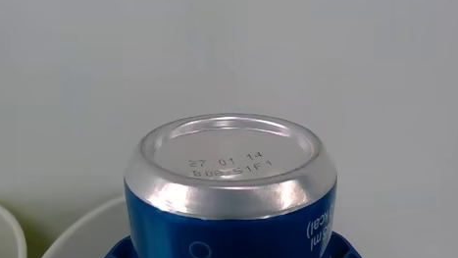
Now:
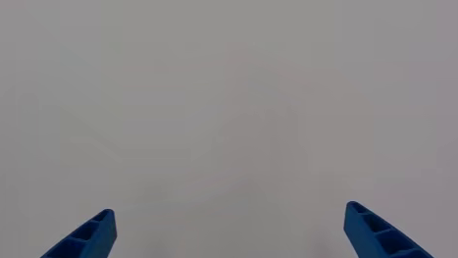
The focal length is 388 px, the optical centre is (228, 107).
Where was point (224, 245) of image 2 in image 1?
[157, 121]
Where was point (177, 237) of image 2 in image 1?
[123, 118]
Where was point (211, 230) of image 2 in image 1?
[147, 110]
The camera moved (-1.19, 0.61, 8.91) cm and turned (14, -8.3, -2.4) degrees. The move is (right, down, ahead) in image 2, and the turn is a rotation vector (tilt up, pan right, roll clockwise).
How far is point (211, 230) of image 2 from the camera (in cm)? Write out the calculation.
Match in image 1: (147, 110)
Lens distortion: small
With the camera's turn undone = (147, 110) rotated by (-14, 8.3, 2.4) degrees = (201, 204)
Shift in y = 204 - 230 = -26 px
Pixels from centre = 204 - 107 = 97 px
Depth = (focal length × move down - pixels from centre × move ahead) / shift = (388 × 0.61 - 97 × 8.91) / (-26) = (236.68 - 864.27) / (-26) = -627.59 / (-26) = 24.1 cm
